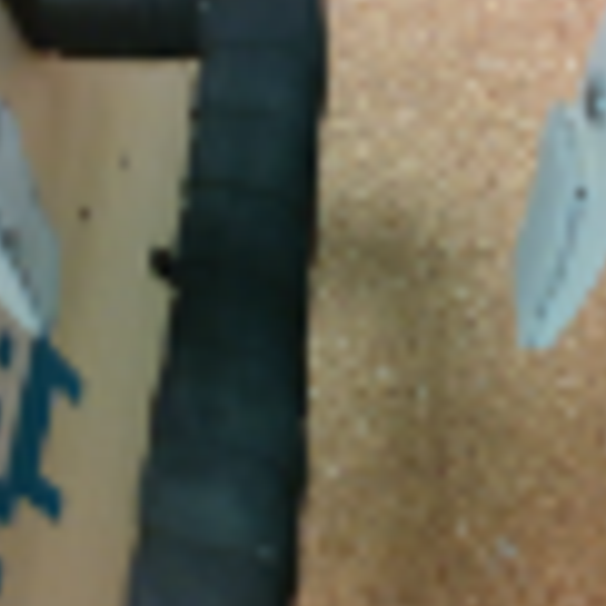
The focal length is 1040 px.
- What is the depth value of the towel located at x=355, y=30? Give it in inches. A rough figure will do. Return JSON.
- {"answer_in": null}
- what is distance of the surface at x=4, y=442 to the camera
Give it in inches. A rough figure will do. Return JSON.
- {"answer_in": 9}
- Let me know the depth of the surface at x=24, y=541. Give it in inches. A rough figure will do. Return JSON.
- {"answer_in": 10}
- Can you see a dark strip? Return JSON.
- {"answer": true}
